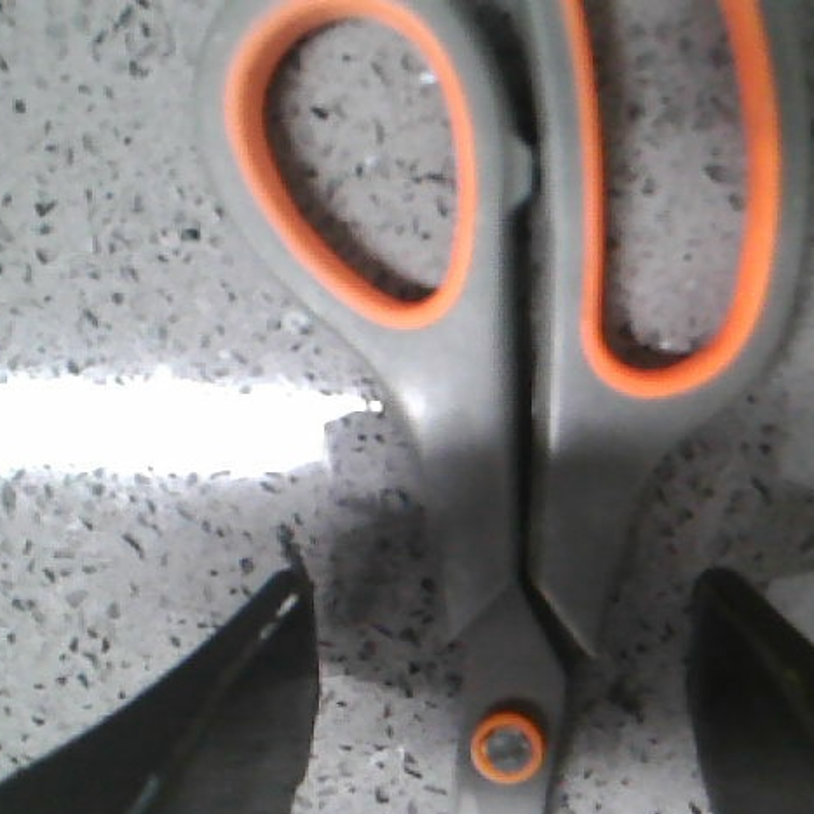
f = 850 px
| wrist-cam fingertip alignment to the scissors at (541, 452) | right: 0.4 cm and up: 2.3 cm |
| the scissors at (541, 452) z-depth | 11.9 cm |
